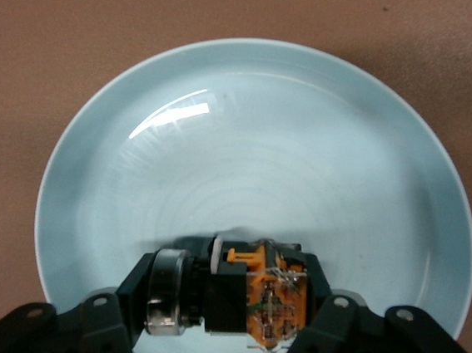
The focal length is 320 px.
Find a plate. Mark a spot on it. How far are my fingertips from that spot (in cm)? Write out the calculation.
Where the fingertips would meet: at (229, 278), depth ≈ 16.4 cm
Plate: at (248, 139), depth ≈ 14.2 cm
Forward = object depth - fingertip depth = 14.2 - 16.4 = -2.2 cm
Right of the fingertips ≈ 1.0 cm
Down from the fingertips ≈ -7.0 cm
Straight-line distance = √(forward² + right² + down²) = √((-2.2)² + 1.0² + (-7.0)²) = 7.4 cm
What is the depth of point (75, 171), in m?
0.144
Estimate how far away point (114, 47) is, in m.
0.146
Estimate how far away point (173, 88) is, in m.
0.136
